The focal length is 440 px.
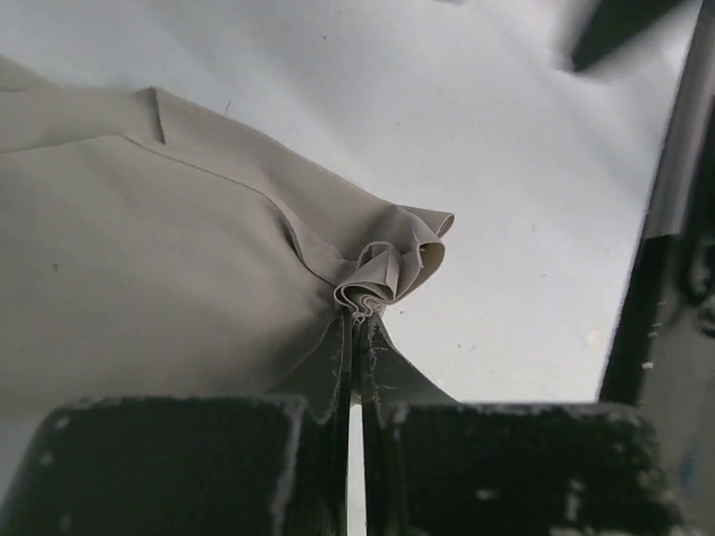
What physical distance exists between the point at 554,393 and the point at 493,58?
17.3 cm

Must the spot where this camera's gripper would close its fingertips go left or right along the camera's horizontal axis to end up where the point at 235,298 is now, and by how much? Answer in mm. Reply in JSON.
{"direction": "left", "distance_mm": 37}

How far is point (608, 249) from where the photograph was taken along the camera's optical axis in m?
0.258

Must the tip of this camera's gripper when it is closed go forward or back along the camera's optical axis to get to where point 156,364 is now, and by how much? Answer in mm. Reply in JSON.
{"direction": "back", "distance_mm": 27}

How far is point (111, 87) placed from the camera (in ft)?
0.418

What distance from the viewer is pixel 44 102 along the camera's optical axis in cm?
11.6

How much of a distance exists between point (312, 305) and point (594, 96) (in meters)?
0.236

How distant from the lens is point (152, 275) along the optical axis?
0.124 m

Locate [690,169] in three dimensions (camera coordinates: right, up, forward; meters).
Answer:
(0.245, 0.076, 0.321)

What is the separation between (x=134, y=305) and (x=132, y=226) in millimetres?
23

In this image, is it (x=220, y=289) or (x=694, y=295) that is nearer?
(x=220, y=289)

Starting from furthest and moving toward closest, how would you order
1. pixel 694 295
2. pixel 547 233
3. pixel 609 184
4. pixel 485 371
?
1. pixel 694 295
2. pixel 609 184
3. pixel 547 233
4. pixel 485 371

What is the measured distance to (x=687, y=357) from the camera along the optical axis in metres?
0.284

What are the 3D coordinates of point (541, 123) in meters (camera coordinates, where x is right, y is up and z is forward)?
(0.098, 0.081, 0.237)

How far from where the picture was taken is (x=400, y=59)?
7.43 inches

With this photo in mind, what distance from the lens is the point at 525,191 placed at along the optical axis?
0.223m

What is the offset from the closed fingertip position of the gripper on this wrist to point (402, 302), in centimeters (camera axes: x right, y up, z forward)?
(1.8, 0.6, 2.5)

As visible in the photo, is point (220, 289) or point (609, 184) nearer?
point (220, 289)

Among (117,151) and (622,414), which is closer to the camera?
(622,414)

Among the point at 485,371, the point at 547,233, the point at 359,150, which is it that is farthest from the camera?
the point at 547,233

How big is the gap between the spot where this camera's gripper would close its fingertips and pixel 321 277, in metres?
0.020

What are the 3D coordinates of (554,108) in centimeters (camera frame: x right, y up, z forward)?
(10.9, 9.2, 24.5)

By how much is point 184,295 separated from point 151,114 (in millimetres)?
55

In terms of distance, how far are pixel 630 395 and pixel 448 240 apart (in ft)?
0.527

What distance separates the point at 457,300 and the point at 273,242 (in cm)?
8.7

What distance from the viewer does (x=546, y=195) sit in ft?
0.762

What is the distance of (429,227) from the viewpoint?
16.7 cm
